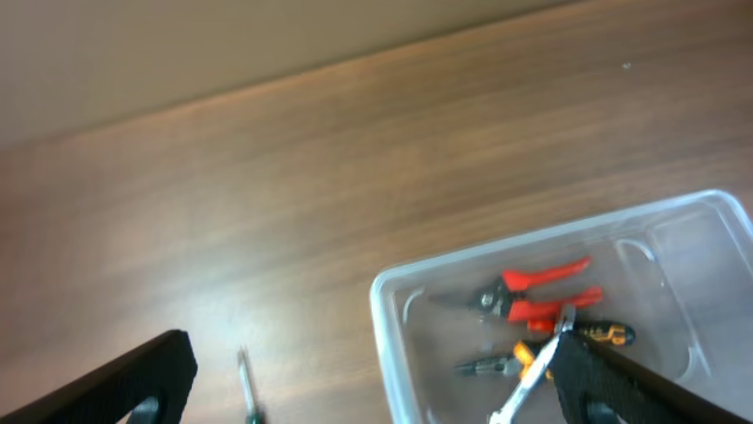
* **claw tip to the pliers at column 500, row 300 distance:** 32.4 cm.
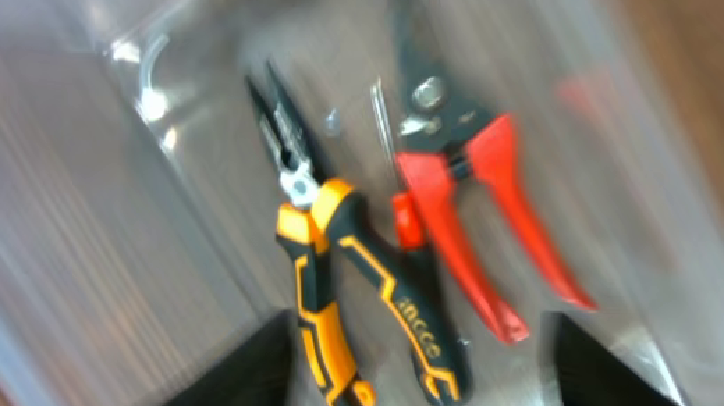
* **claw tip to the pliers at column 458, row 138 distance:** 10.8 cm.
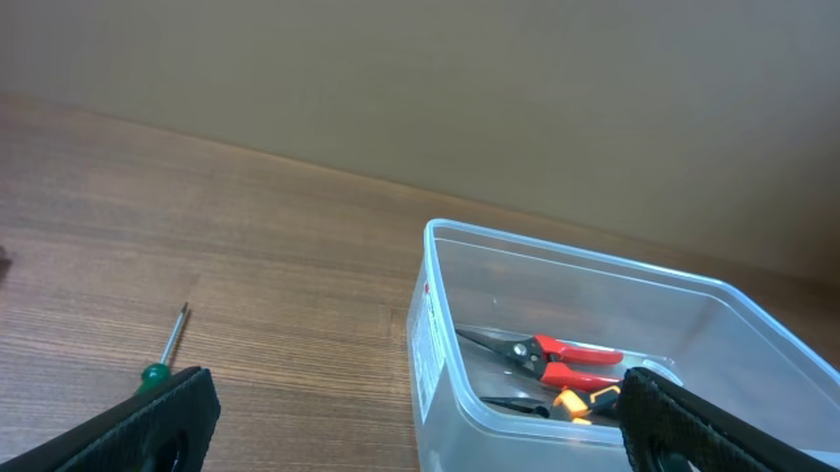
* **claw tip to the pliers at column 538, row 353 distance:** 29.9 cm.
